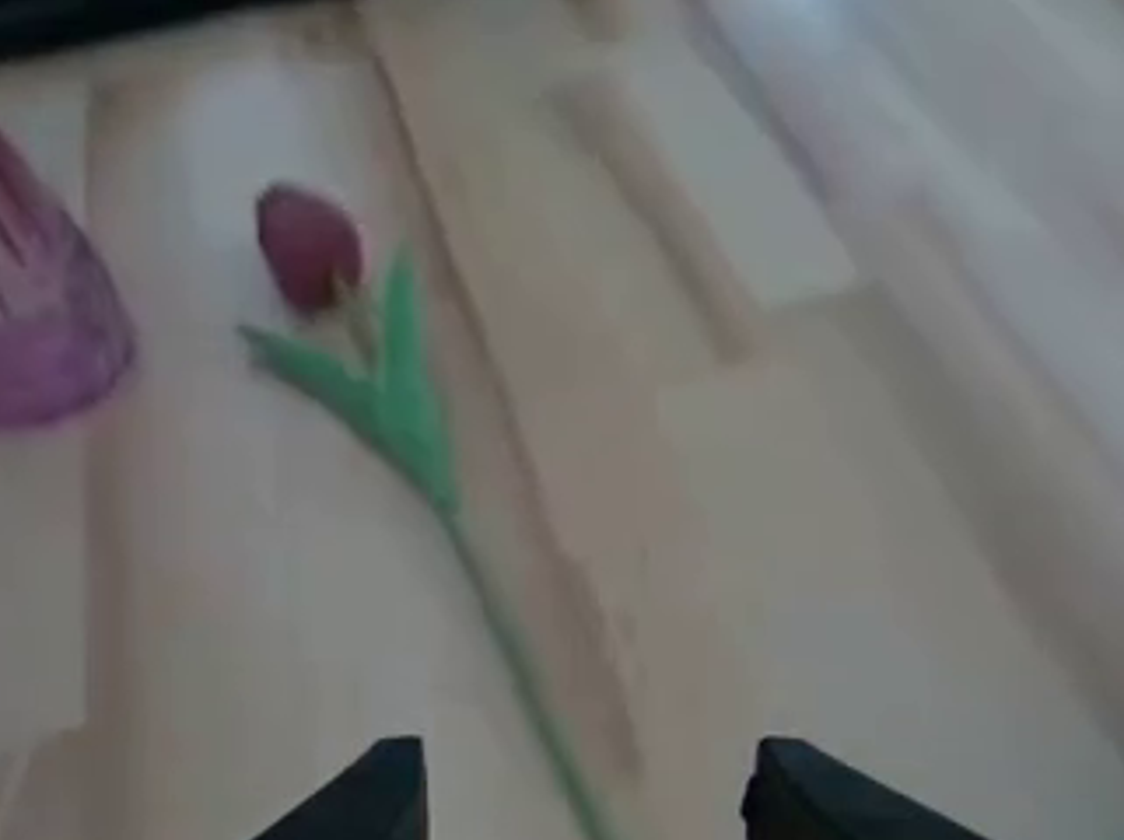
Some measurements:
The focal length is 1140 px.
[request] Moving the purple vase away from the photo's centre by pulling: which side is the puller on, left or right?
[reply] left
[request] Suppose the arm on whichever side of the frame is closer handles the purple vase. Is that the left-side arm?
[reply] yes
